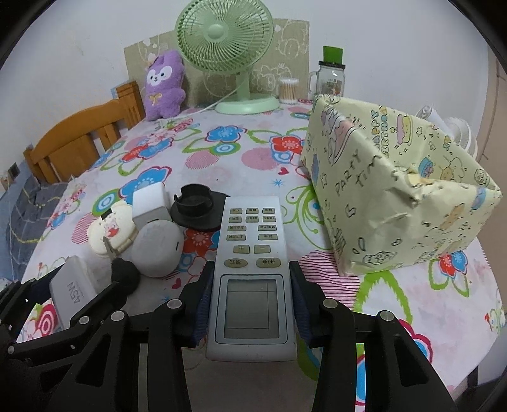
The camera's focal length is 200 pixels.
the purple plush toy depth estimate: 42.5 centimetres
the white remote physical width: 4.2 centimetres
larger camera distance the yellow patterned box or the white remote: The white remote
